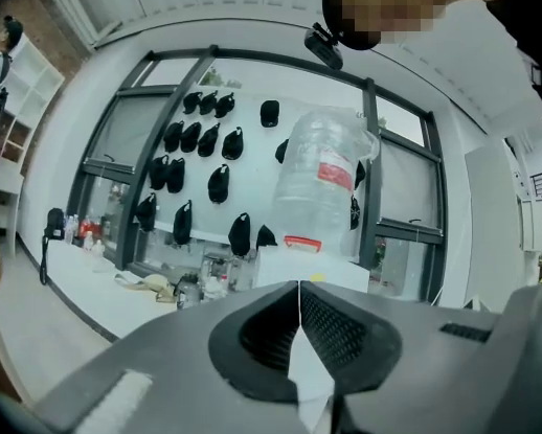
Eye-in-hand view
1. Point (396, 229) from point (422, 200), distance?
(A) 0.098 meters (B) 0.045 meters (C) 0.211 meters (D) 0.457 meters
D
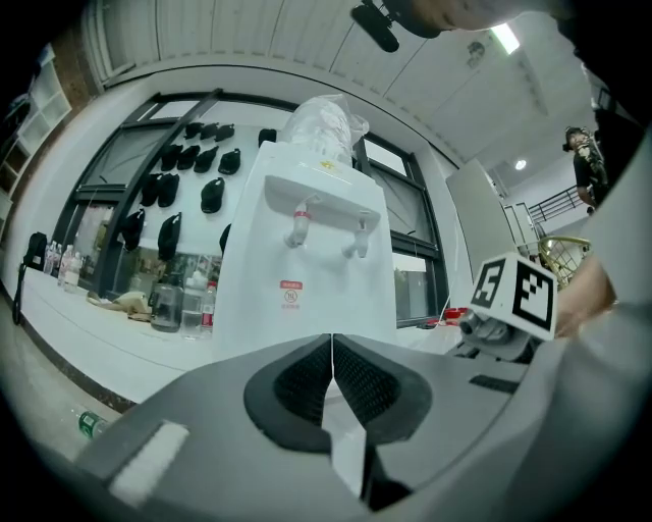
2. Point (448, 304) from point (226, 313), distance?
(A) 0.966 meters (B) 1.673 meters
B
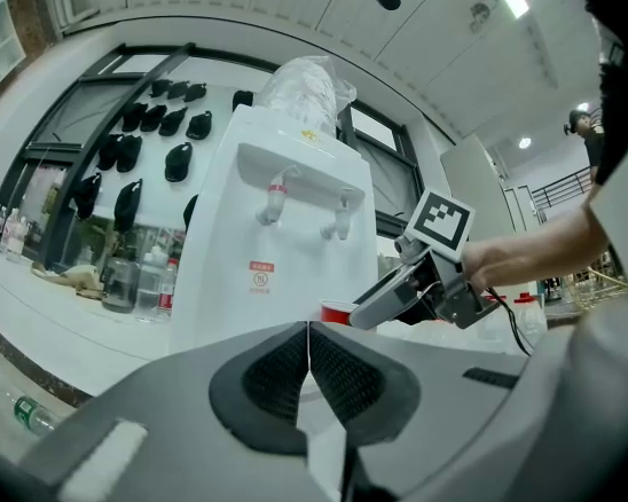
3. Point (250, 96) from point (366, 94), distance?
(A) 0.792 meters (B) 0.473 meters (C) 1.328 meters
C
